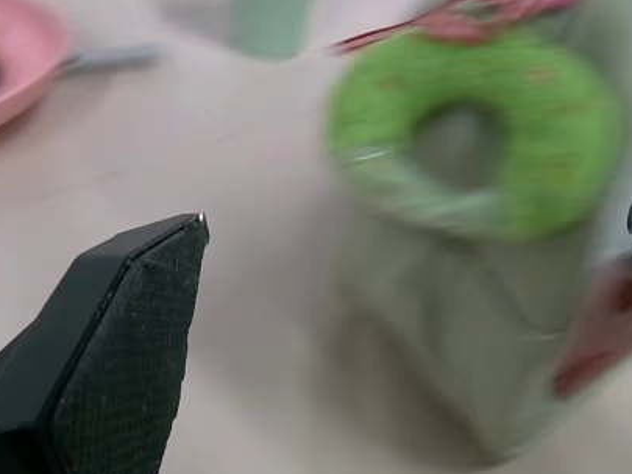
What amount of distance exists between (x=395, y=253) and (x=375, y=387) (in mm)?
65

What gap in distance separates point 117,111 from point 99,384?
31.8cm

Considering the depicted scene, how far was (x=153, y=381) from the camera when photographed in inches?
3.18

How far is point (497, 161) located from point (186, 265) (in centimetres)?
9.5

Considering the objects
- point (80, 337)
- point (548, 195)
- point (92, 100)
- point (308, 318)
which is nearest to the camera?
point (80, 337)

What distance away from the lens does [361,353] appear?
0.815 ft

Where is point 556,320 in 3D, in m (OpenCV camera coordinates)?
(0.067, 0.023, 0.168)

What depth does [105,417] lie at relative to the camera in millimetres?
68

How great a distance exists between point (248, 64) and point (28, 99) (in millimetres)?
143

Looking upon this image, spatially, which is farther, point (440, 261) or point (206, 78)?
point (206, 78)

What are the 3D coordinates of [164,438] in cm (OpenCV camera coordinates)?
(-2.0, 2.6, 8.4)

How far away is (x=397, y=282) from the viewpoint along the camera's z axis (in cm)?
20.4

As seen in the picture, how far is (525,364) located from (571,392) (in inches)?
1.78

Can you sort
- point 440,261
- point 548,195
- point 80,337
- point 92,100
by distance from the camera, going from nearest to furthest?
1. point 80,337
2. point 548,195
3. point 440,261
4. point 92,100

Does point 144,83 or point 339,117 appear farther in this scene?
point 144,83

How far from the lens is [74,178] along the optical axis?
0.312 meters

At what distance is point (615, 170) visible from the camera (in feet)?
0.473

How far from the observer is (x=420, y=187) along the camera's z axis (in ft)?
0.535

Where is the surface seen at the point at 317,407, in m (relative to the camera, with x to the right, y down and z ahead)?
(0.001, 0.062, 0.230)

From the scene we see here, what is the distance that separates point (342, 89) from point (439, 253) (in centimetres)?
5.8

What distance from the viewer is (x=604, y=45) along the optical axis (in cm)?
15.2

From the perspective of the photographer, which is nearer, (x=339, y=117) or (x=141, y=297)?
(x=141, y=297)

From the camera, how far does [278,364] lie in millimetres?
242
